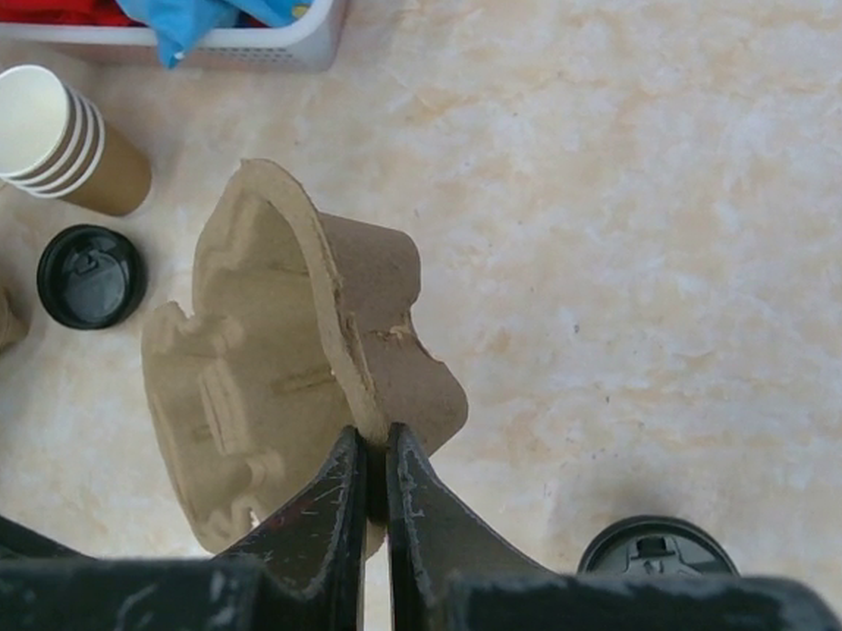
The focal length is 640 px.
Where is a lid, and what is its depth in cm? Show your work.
Location: (93, 270)
Opposite edges: (91, 226), (91, 329)
Apparent size = 329 - 226 = 103 px
Real size ≈ 9.0 cm
Depth = focal length * real size / apparent size = 640 * 9.0 / 103 = 55.9 cm
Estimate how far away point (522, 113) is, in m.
0.508
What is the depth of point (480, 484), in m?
0.475
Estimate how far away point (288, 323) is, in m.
0.187
